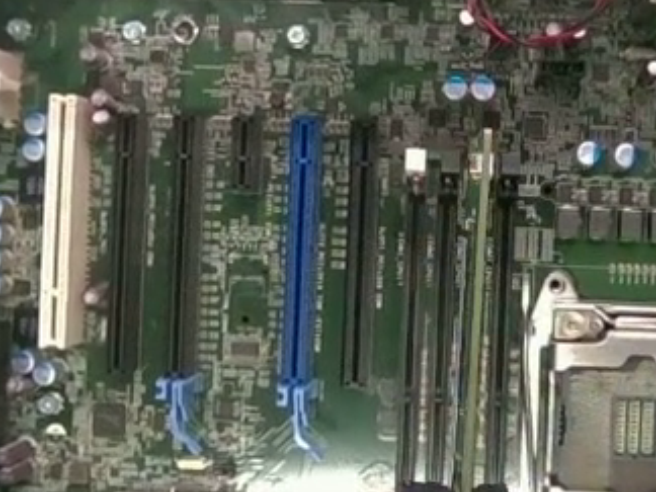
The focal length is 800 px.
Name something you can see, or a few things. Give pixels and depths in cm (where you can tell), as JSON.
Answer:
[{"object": "ram", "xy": [478, 326]}, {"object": "open processor socket", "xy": [640, 416], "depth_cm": 26.1}]

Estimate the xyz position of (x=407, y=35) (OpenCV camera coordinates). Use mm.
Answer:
(28, -73, 273)

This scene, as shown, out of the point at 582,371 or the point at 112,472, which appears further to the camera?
the point at 112,472

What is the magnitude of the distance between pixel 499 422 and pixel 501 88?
11.4 centimetres

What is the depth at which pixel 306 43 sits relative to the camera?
277mm

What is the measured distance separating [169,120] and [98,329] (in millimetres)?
77

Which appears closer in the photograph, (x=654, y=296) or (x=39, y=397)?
(x=654, y=296)

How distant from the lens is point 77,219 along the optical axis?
282 millimetres

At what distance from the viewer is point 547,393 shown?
0.26 m

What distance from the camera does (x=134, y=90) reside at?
11.34 inches

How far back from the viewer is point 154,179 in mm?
287

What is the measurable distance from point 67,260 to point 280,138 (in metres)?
0.08

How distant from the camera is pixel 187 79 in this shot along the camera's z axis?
0.934 ft

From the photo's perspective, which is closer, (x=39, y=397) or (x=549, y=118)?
(x=549, y=118)

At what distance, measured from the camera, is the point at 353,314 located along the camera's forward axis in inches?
10.57

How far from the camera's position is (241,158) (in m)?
0.27

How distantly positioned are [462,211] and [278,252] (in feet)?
0.21

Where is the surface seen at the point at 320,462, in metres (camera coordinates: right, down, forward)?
(-0.002, 0.075, 0.280)
